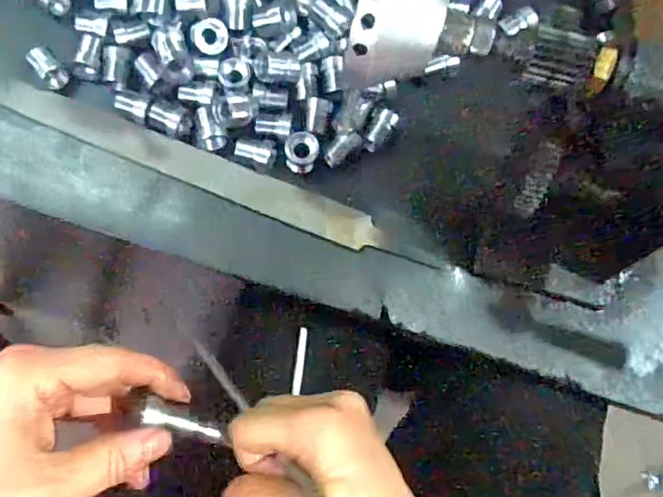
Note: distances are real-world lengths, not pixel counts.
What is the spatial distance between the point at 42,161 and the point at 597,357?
366mm

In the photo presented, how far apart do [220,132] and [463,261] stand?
17.1 cm

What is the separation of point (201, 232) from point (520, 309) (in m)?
0.20

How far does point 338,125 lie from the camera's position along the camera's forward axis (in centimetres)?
37.8

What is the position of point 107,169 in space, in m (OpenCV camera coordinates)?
(-0.144, -0.051, 0.374)

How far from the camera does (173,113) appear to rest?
37.0cm

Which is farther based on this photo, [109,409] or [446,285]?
[446,285]

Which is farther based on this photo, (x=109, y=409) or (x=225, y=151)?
(x=225, y=151)

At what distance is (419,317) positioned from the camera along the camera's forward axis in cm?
36.8

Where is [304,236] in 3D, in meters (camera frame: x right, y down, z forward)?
(-0.017, -0.007, 0.373)

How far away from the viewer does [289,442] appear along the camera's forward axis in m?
0.26

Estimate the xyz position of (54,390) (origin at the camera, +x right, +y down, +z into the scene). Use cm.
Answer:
(-11.1, 5.7, 23.1)

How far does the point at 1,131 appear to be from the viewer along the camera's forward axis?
36.9 cm

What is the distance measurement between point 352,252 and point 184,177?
0.385ft

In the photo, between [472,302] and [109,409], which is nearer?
[109,409]

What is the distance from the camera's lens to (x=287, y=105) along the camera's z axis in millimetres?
374

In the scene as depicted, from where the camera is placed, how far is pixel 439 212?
0.38 metres

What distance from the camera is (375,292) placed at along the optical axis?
0.36 m

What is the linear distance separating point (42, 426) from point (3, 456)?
1.7cm

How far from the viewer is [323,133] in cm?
37.7

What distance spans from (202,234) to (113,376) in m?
0.15
